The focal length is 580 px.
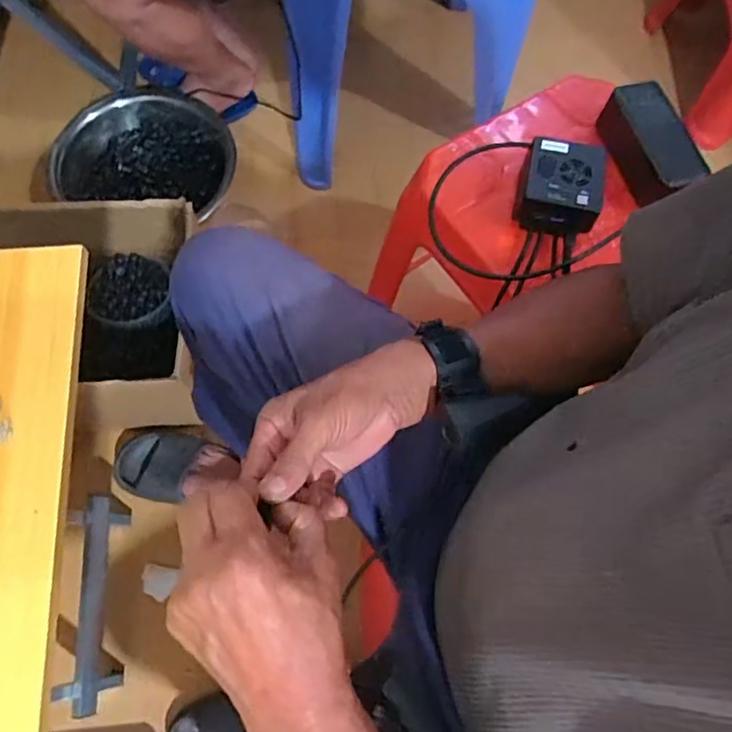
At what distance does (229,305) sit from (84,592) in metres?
0.559

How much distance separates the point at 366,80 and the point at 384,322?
2.439ft

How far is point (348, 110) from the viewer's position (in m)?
1.093

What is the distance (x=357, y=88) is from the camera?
1.110 meters

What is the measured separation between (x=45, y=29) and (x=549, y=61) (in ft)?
3.111

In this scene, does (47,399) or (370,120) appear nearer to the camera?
(47,399)

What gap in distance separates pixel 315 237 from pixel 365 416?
744 mm

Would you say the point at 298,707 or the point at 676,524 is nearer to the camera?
the point at 676,524

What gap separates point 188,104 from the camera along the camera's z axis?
1050mm

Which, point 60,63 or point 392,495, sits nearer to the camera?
point 392,495

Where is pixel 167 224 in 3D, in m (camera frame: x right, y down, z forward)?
(-0.292, -0.208, 0.861)

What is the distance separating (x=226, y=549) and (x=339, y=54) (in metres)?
0.819

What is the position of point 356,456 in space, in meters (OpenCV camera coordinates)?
(-0.007, 0.063, 0.410)

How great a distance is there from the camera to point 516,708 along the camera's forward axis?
32.4 cm

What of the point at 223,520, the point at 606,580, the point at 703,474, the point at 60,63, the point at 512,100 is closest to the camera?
the point at 703,474

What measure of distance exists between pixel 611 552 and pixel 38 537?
40.2 centimetres

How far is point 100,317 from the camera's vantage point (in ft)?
2.902

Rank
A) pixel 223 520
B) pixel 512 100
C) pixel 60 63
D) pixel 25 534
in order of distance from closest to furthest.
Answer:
pixel 223 520, pixel 25 534, pixel 60 63, pixel 512 100

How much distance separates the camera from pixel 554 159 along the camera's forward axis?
0.546 m

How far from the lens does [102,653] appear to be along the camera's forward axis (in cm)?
81.6

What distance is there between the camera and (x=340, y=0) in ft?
2.660

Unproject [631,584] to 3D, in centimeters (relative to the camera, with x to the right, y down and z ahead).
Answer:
(11.8, 9.7, 26.0)

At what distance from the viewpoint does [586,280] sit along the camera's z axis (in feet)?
1.514
